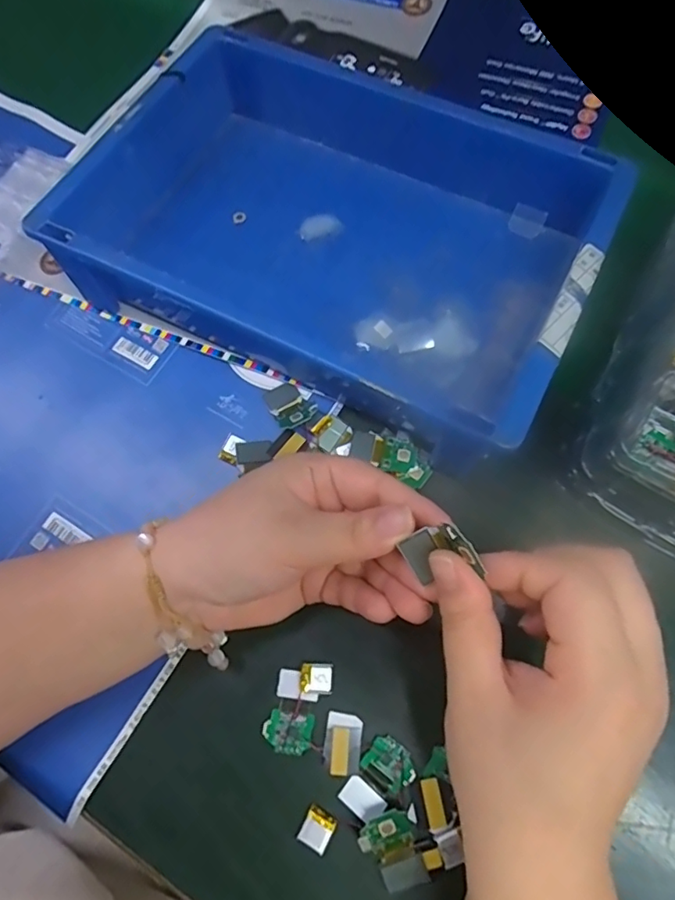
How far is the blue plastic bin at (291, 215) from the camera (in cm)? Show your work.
Edges: (102, 138), (575, 330)
Real span ≈ 32.6 cm
Span in the image = √((575 - 102)² + (330 - 138)²) = 510 px
Focal length ≈ 540 px
Distance from the camera = focal length · real span / span in the image = 540 · 32.6 / 510 = 34.5 cm
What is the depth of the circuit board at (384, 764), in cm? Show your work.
Edges: (370, 743), (411, 784)
Real span ≈ 2.9 cm
Span in the image = √((411 - 370)² + (784 - 743)²) = 58 px
Distance from the camera = focal length · real span / span in the image = 540 · 2.9 / 58 = 27.0 cm
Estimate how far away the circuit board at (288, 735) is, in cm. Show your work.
Edges: (261, 732), (313, 732)
Real span ≈ 2.7 cm
Span in the image = 313 - 261 = 52 px
Distance from the camera = focal length · real span / span in the image = 540 · 2.7 / 52 = 28.0 cm
